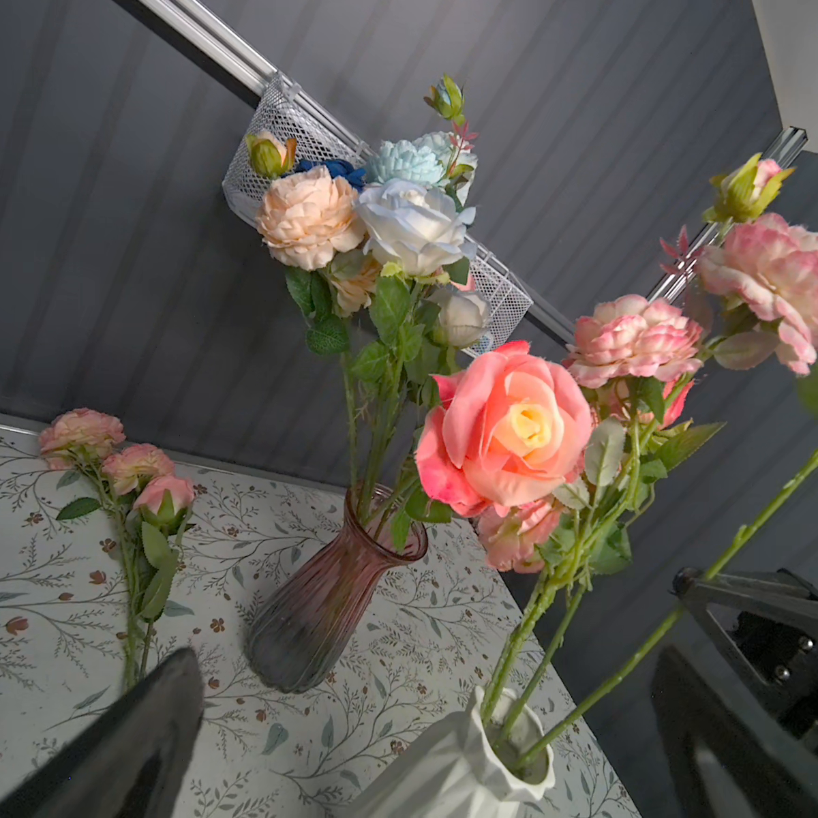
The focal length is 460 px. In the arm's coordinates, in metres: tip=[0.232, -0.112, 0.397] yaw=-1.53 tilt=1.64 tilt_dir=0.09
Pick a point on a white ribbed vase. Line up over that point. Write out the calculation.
White ribbed vase: pixel (447, 779)
Spot straight below the gripper: below the picture
Error right in the picture ~ 0.147 m
Error up in the picture ~ 0.127 m
Picture right, in the arm's axes = (cos(yaw), sin(yaw)) = (cos(-1.53), sin(-1.53)) = (0.041, -0.999)
Picture up, in the arm's axes = (-sin(yaw), cos(yaw)) = (0.999, 0.041)
Move = error right * picture right + error up * picture up = 0.147 * (0.041, -0.999) + 0.127 * (0.999, 0.041) = (0.133, -0.142) m
Target = tip + move = (0.232, -0.112) + (0.133, -0.142) = (0.365, -0.254) m
Distance to move = sqrt(0.133**2 + (-0.142)**2) = 0.195 m
Lined up to begin with (within 0.02 m)? 0.195 >= 0.02, so no
